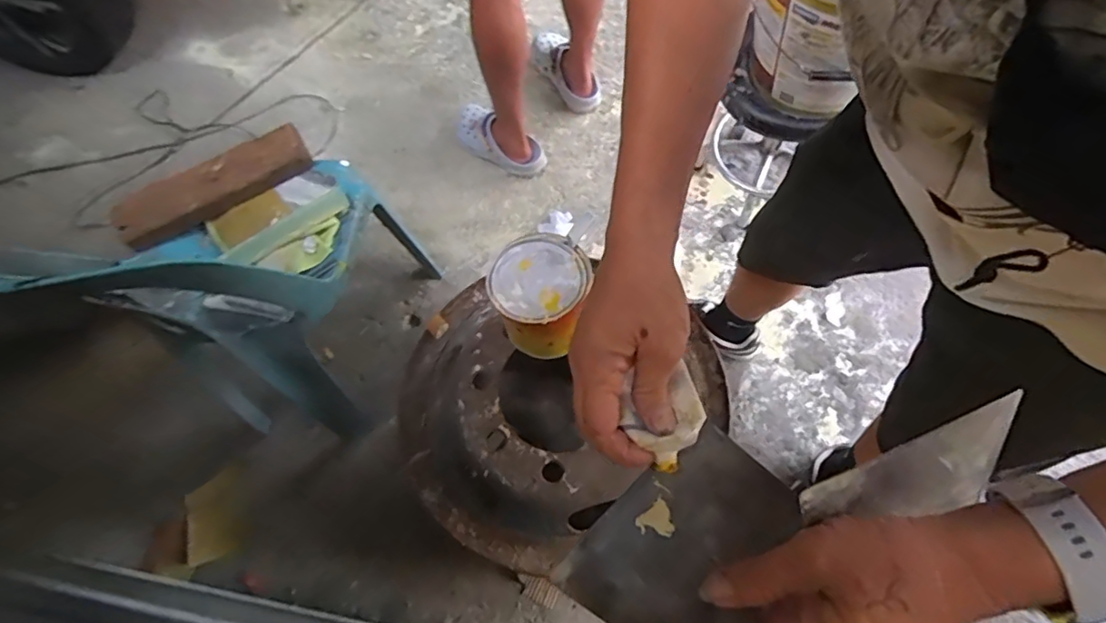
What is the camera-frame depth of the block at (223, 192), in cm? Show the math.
Opposite edges: (117, 231), (305, 144)
Real span parallel to the image plane ~ 37.8 cm
Span in pixels = sqrt((305 - 117)**2 + (231 - 144)**2) = 207 px
Focal length ~ 560 px
Depth = focal length * real span / span in pixels = 560 * 37.8 / 207 = 102.3 cm
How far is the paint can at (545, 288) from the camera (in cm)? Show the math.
Opposite edges: (538, 232), (538, 359)
Real span parallel to the image plane ~ 21.3 cm
Span in pixels = 359 - 232 = 127 px
Depth = focal length * real span / span in pixels = 560 * 21.3 / 127 = 93.9 cm
